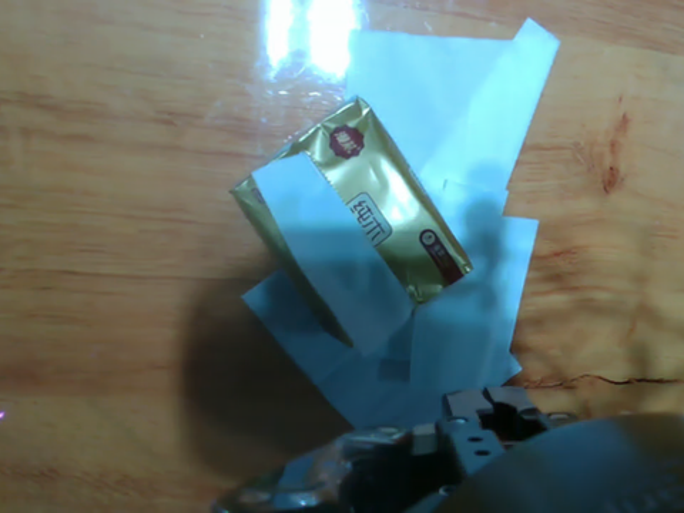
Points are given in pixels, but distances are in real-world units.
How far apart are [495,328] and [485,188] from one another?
0.302ft

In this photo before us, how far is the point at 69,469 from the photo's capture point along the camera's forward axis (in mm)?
436

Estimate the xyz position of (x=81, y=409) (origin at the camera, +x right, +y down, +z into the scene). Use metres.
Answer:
(-0.168, 0.099, 0.429)

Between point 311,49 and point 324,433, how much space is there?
250 millimetres

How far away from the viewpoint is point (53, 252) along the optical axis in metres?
0.408

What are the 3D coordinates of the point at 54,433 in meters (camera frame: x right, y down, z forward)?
(-0.186, 0.115, 0.431)

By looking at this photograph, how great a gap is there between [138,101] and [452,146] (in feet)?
0.627

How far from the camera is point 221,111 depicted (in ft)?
1.297

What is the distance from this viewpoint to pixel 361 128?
0.349m

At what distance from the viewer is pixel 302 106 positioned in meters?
0.396

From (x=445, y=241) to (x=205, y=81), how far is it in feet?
0.564

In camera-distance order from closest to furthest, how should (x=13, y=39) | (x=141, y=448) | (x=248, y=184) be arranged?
(x=248, y=184) < (x=13, y=39) < (x=141, y=448)

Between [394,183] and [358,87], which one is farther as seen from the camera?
[358,87]

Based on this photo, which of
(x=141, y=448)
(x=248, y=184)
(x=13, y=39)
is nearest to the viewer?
(x=248, y=184)

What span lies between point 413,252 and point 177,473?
0.746 ft

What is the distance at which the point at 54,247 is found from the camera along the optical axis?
40.8 centimetres

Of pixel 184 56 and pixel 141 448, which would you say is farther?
pixel 141 448

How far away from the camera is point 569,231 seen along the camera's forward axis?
420 millimetres

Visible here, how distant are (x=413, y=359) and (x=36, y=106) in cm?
27.6

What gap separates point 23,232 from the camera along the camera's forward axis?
1.329 ft

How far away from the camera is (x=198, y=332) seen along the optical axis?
1.387 ft

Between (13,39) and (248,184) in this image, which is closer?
(248,184)

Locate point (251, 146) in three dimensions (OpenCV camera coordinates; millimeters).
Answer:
(-55, -68, 400)
